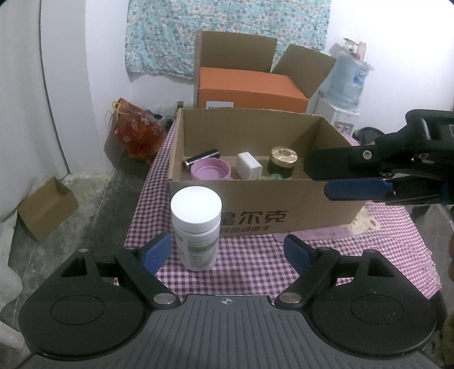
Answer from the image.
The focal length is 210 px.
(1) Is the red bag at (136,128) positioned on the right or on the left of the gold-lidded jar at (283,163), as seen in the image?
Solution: left
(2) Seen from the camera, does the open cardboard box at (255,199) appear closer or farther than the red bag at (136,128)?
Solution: closer
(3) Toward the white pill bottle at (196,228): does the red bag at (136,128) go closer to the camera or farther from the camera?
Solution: closer
